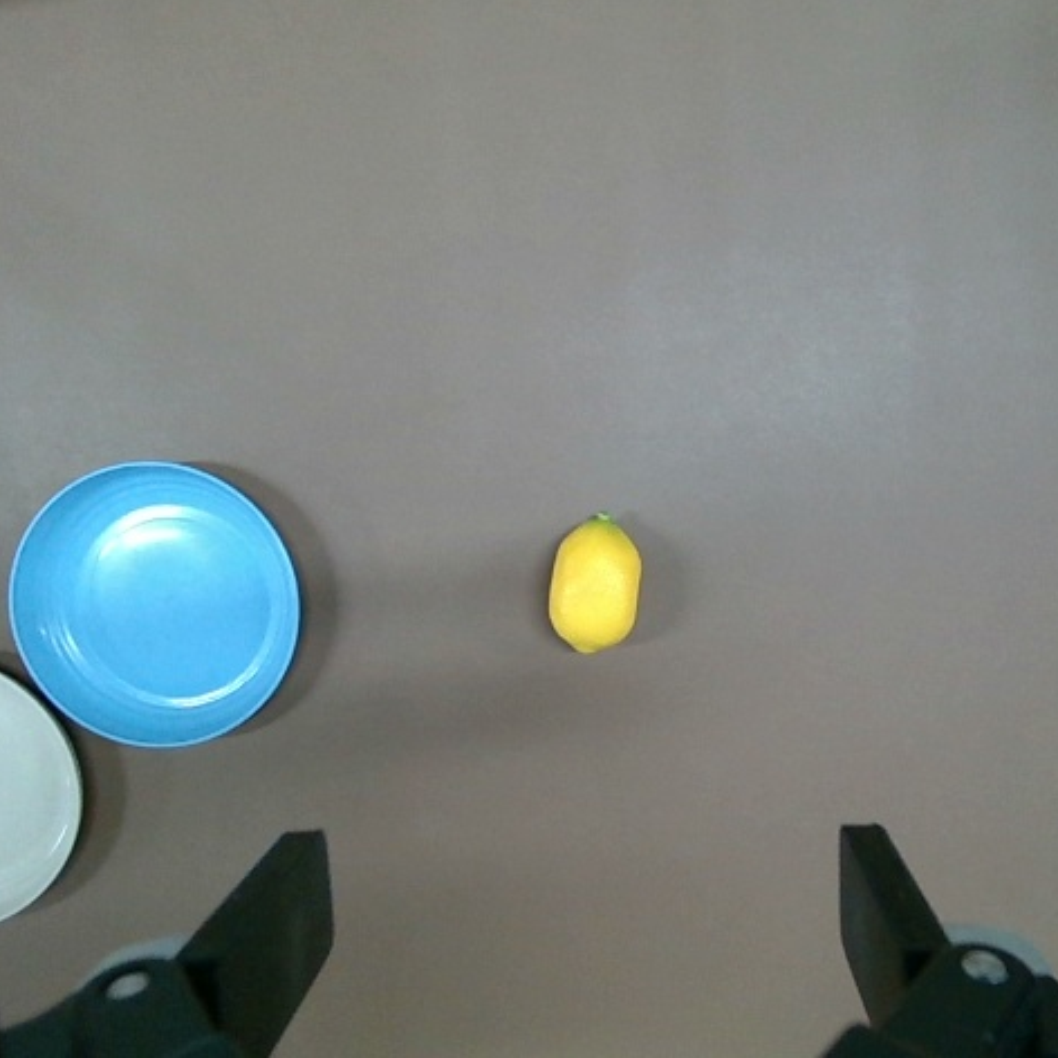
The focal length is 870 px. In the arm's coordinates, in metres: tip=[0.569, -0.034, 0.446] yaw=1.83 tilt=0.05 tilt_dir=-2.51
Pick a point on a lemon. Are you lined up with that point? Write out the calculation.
Lemon: pixel (597, 563)
Where the gripper would land: (632, 573)
Gap right in the image: about -0.022 m
Gap up in the image: about 0.007 m
Image right, in the arm's axes = (cos(yaw), sin(yaw)) = (cos(1.83), sin(1.83)) = (-0.256, 0.967)
Image up, in the arm's axes = (-sin(yaw), cos(yaw)) = (-0.967, -0.256)
Move = gap right * image right + gap up * image up = -0.022 * (-0.256, 0.967) + 0.007 * (-0.967, -0.256) = (-0.001, -0.023) m
Goal = tip + move = (0.569, -0.034) + (-0.001, -0.023) = (0.568, -0.057) m
Distance to move = sqrt((-0.001)^2 + (-0.023)^2) = 0.023 m
Lined up (within 0.02 m)? 0.023 >= 0.02, so no
